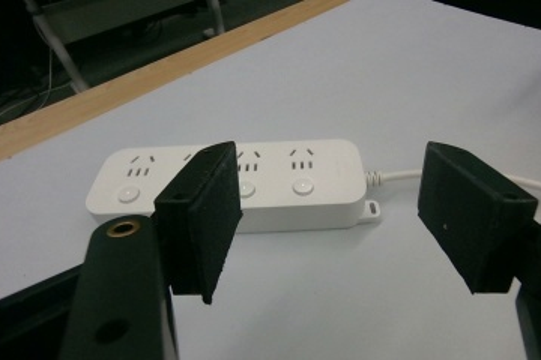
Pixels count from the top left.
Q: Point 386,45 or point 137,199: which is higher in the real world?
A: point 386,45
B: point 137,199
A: B
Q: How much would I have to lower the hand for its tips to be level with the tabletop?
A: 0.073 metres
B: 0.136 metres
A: B
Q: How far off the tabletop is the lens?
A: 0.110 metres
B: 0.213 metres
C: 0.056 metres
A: B
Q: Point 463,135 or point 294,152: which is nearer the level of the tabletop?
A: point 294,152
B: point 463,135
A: B
